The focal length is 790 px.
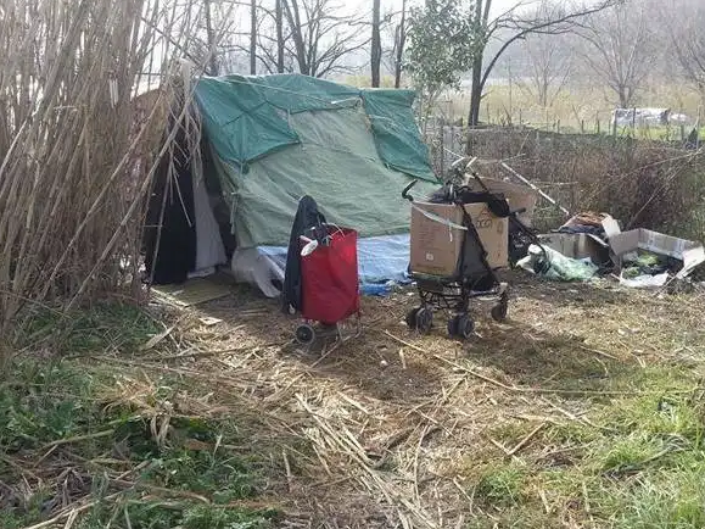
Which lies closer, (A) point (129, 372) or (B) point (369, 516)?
(B) point (369, 516)

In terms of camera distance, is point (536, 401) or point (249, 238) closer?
point (536, 401)

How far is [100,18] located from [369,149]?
14.9ft

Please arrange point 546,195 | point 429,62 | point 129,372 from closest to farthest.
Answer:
1. point 129,372
2. point 546,195
3. point 429,62

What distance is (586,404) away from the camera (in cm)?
418

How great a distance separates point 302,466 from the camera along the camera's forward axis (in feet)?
11.4

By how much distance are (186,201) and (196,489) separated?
4260 millimetres

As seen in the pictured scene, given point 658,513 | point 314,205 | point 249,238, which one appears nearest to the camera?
point 658,513

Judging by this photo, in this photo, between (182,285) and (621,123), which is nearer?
(182,285)

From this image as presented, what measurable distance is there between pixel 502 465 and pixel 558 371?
4.50 feet

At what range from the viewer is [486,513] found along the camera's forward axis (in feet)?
10.4

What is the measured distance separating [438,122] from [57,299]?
7.58 meters

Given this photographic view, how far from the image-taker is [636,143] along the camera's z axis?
8.48m

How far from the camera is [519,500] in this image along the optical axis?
126 inches

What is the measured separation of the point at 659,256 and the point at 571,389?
3552mm

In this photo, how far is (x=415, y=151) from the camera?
8.18 meters

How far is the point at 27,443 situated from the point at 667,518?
2.36m

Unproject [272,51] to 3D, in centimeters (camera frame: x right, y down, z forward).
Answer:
(-201, -533, 1959)

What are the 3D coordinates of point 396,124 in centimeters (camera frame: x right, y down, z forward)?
(46, -146, 815)

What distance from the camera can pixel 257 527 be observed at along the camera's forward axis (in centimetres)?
280

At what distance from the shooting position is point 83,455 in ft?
10.1

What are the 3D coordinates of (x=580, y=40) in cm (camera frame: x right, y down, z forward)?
(894, -877, 3008)

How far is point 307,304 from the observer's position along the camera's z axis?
508cm
